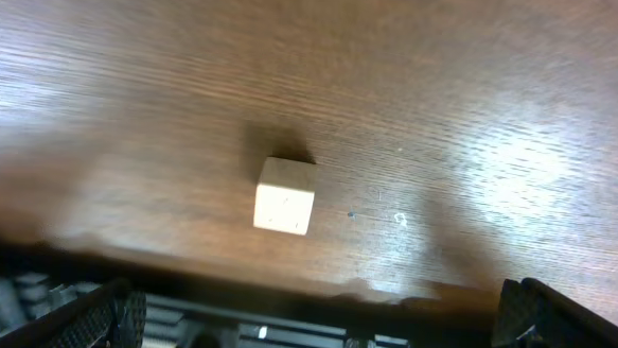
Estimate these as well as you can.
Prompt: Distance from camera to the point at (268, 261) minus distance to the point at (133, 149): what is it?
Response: approx. 41 mm

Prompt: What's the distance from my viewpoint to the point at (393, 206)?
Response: approx. 216 mm

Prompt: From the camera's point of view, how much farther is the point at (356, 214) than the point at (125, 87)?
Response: approx. 34 mm

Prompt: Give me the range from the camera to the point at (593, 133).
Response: approx. 183 mm

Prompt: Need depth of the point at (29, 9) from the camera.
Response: approx. 169 mm

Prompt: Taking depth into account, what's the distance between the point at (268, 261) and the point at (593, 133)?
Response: approx. 209 mm

